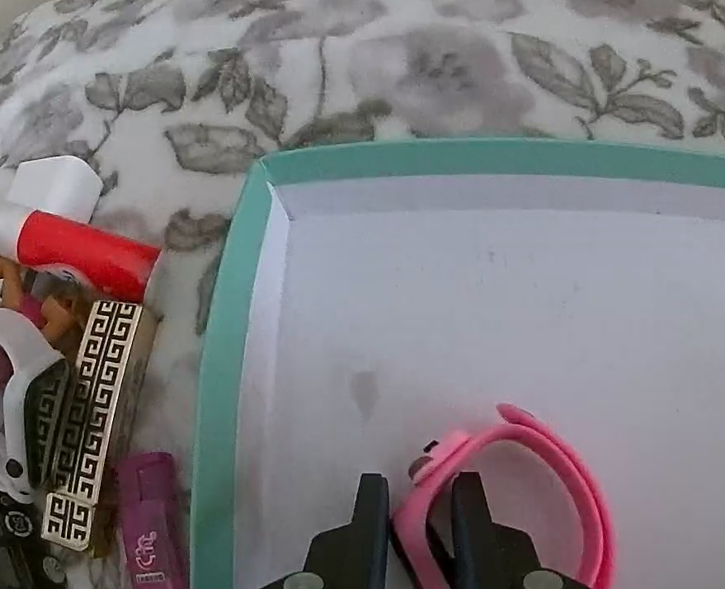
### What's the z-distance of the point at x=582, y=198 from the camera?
15.0 cm

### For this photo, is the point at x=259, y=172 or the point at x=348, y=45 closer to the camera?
The point at x=259, y=172

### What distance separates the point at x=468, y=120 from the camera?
18.3 cm

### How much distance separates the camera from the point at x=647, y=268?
14.3 cm

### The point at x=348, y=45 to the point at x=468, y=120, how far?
6.9 cm

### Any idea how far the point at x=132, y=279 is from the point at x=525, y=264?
12.5 cm

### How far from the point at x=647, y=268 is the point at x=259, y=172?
12.3 cm

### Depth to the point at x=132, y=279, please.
15.4 cm

